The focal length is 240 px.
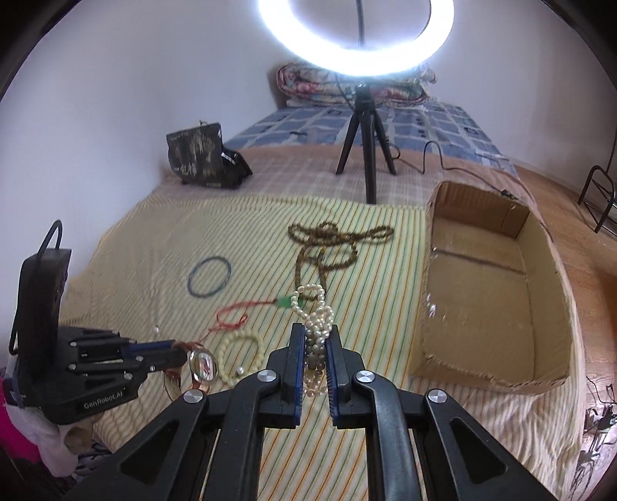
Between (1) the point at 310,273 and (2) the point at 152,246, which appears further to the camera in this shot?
(2) the point at 152,246

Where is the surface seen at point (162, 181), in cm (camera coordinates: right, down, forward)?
(-44.8, -26.2, 58.2)

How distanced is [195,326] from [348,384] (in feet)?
0.80

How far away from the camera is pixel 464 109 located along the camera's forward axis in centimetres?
103.0

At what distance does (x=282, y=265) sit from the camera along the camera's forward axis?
1.002 feet

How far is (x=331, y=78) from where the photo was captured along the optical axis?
2.761ft

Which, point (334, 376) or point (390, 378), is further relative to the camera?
point (390, 378)

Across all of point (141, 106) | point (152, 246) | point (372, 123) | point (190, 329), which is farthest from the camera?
point (141, 106)

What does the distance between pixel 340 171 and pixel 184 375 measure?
438 millimetres

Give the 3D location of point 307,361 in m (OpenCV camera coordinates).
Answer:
(-0.002, 0.049, 0.117)

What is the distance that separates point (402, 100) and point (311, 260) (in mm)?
1018

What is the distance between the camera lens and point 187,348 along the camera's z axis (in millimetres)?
171

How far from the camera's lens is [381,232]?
0.32 metres

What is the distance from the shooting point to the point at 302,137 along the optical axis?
643mm

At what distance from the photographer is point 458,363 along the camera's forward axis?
0.18 m

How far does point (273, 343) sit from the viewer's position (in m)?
0.24

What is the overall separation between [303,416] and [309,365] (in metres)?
0.11

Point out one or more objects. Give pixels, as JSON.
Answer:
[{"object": "cardboard box", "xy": [547, 300]}, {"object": "pearl necklace", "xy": [314, 316]}]
